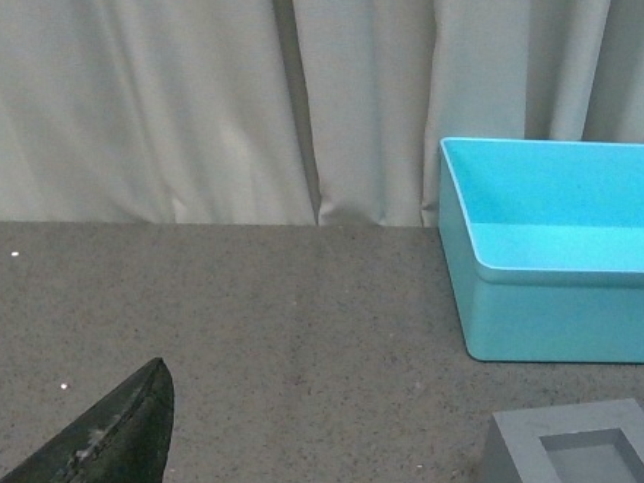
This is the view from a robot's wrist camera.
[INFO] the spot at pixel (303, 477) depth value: 0.382 metres
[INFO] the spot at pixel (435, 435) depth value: 0.411 metres
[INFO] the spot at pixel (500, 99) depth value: 0.584 metres
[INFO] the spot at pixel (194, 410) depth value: 0.432 metres
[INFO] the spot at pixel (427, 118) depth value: 0.595 metres
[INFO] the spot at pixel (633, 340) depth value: 0.449 metres
